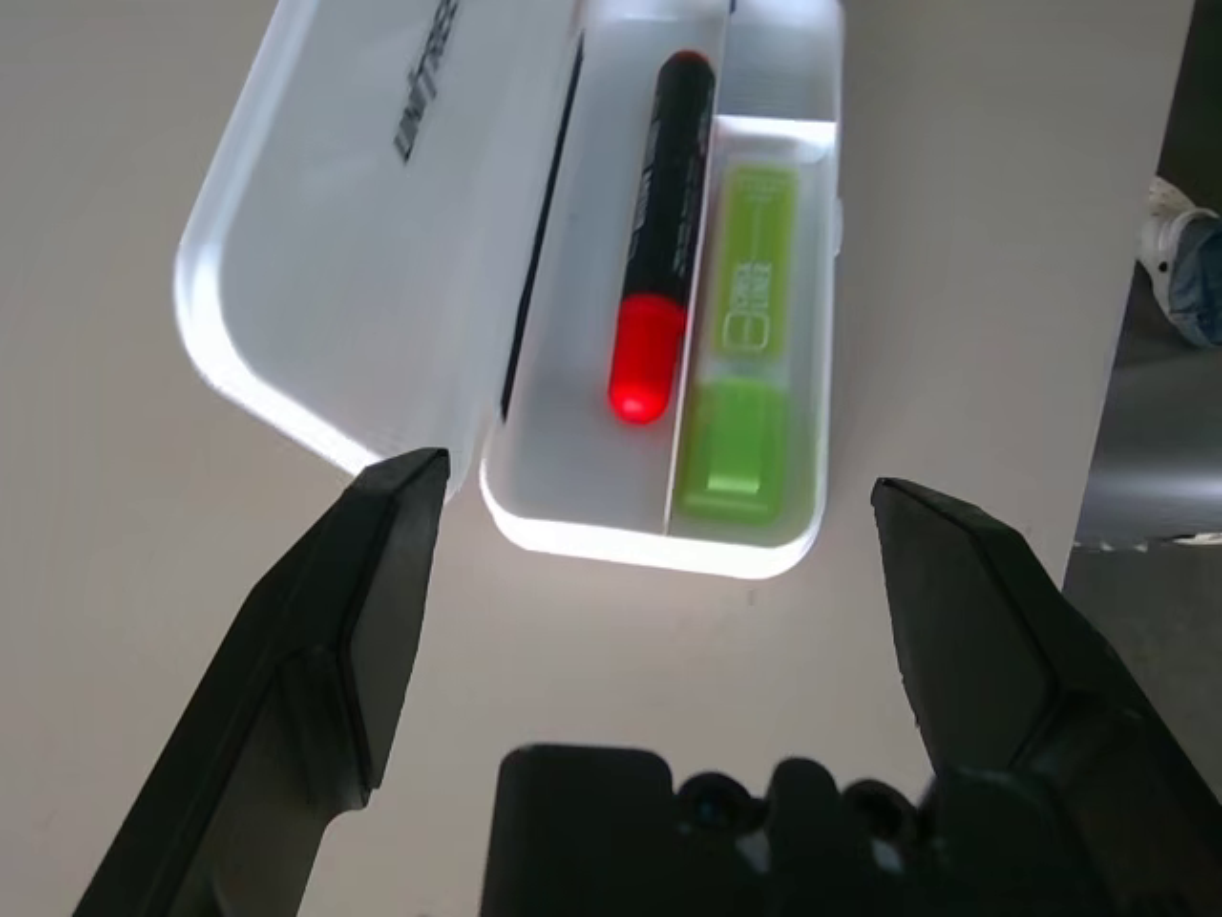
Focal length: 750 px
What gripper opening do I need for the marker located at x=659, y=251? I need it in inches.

0.7in

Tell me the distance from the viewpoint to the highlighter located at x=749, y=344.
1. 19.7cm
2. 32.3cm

1.

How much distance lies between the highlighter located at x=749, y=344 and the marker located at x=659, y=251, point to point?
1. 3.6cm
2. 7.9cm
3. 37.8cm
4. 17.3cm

1.

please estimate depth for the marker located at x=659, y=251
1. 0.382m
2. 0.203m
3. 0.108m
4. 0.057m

2.

